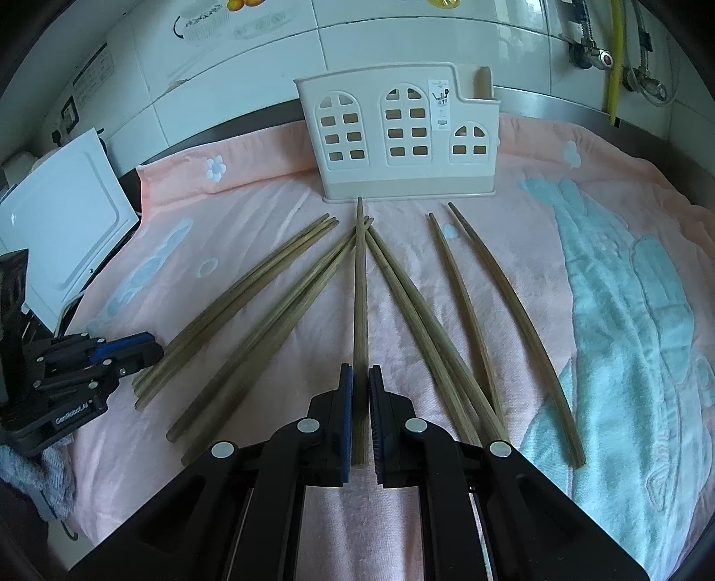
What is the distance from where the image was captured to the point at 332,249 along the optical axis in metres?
0.223

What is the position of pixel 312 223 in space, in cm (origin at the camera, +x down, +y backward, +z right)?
(-7.8, -25.7, -4.2)

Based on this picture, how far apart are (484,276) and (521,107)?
0.969ft

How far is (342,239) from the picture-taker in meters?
0.229

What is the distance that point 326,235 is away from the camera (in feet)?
0.794

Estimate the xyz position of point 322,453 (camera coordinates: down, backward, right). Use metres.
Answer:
(0.043, -0.070, -0.009)

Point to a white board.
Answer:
(58, 224)

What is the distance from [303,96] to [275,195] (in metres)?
0.147

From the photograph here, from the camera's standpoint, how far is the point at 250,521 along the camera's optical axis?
4.1 cm

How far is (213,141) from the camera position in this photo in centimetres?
34.9

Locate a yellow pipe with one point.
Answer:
[615,54]

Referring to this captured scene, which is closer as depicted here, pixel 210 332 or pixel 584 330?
pixel 584 330

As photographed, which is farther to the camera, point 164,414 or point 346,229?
point 346,229

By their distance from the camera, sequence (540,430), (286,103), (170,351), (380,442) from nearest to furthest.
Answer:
(380,442) < (540,430) < (170,351) < (286,103)

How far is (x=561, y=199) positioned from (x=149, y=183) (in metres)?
0.641

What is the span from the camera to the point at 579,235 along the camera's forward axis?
0.636 feet

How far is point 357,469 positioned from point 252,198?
34.5 cm

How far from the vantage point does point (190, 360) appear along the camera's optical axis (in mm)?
171

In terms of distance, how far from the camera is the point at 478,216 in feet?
0.753
